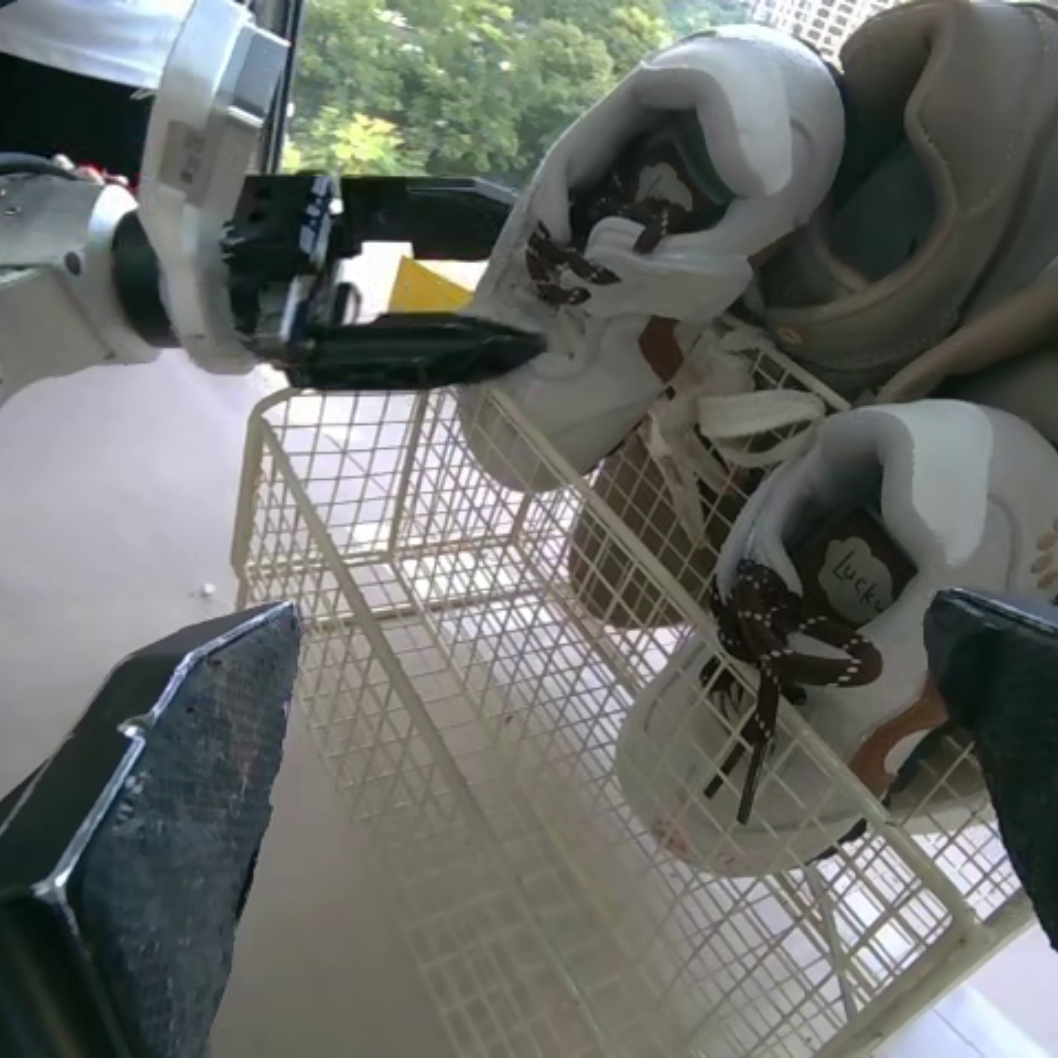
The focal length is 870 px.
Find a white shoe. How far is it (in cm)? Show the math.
Location: (638, 232)
Opposite edges: (553, 146), (737, 297)
Size in the image = √((737 − 553)² + (297 − 146)²) = 238 px
True size ≈ 6.7 cm
Depth = focal length × true size / size in the image = 870 × 6.7 / 238 = 24.5 cm
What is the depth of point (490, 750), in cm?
33.6
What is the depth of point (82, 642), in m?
0.323
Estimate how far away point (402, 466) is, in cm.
33.7
